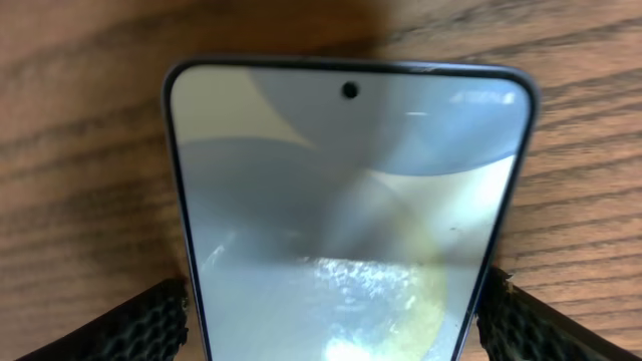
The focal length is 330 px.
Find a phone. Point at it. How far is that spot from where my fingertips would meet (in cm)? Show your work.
Where the fingertips would meet: pixel (318, 296), depth ≈ 9.5 cm
Phone: pixel (346, 158), depth ≈ 7.4 cm
Ahead = object depth - fingertip depth = 7.4 - 9.5 = -2.1 cm
Right of the fingertips ≈ 0.6 cm
Down from the fingertips ≈ -3.9 cm
Total distance = sqrt(ahead^2 + right^2 + down^2) = sqrt((-2.1)^2 + 0.6^2 + (-3.9)^2) = 4.5 cm
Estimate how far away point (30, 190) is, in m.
0.084
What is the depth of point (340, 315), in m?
0.093
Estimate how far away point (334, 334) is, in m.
0.095
